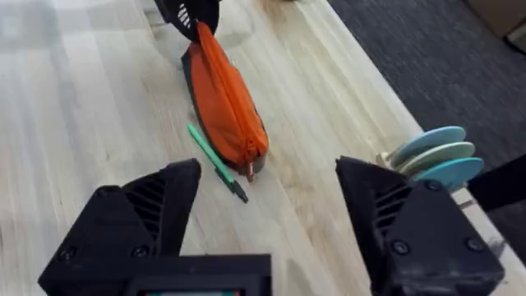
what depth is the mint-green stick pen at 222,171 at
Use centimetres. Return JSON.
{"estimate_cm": 42.7}
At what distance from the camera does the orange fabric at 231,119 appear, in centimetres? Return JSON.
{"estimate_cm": 38.6}
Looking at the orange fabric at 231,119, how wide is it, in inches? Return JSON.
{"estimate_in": 3.0}
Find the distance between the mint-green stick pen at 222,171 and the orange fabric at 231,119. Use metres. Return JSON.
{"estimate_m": 0.083}
